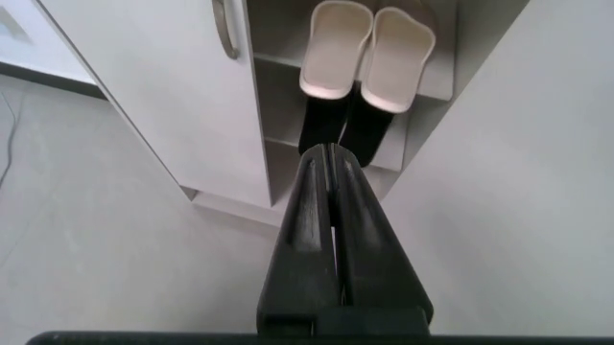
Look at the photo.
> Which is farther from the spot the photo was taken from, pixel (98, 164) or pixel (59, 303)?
Pixel (98, 164)
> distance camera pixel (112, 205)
About 1.016m
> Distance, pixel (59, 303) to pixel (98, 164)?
About 0.442m
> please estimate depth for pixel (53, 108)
About 1.158m
